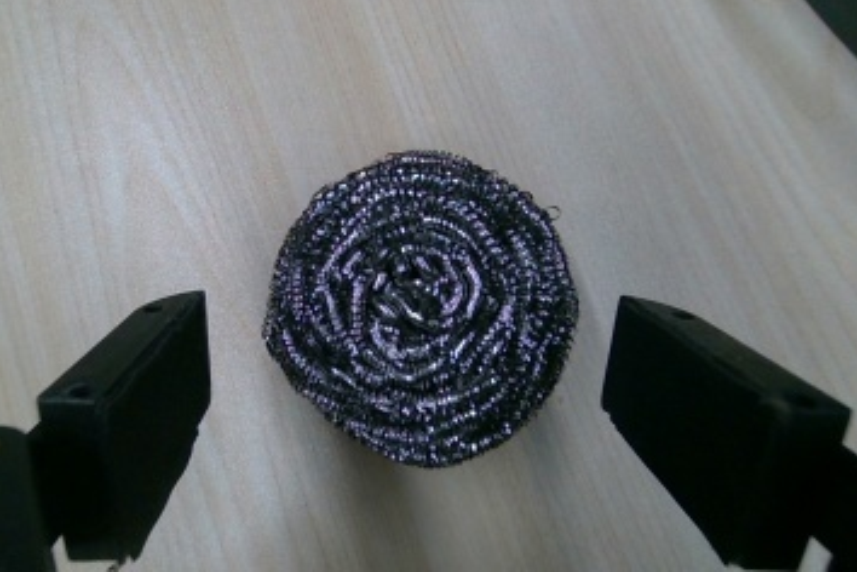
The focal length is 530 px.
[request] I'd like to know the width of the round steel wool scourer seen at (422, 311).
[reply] 5 cm
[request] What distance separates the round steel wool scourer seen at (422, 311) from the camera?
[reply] 9 cm
